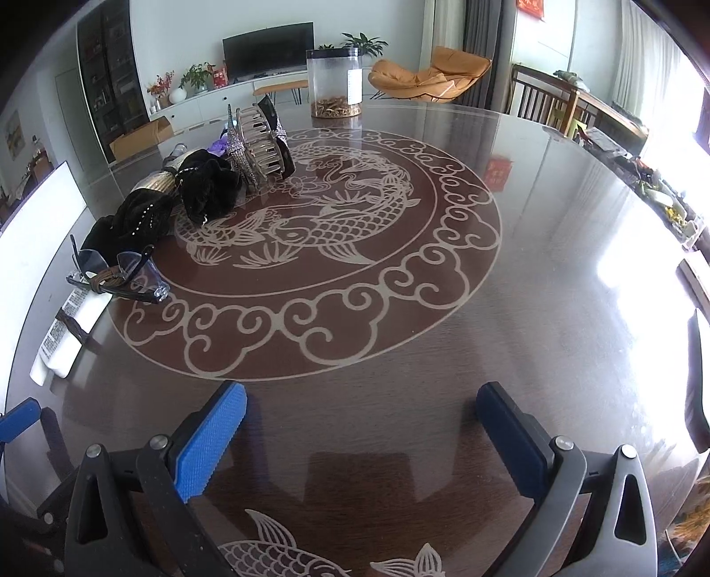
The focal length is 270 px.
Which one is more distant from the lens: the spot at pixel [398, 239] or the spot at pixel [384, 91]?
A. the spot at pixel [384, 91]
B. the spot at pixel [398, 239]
A. the spot at pixel [384, 91]
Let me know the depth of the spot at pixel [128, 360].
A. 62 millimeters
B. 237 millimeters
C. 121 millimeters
C. 121 millimeters
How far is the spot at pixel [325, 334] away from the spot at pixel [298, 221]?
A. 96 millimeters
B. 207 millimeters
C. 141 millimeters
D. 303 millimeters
A. 96 millimeters
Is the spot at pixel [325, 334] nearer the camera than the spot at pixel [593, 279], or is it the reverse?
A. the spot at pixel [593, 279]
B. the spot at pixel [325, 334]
B. the spot at pixel [325, 334]
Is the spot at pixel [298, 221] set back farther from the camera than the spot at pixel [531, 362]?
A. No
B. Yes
B. Yes
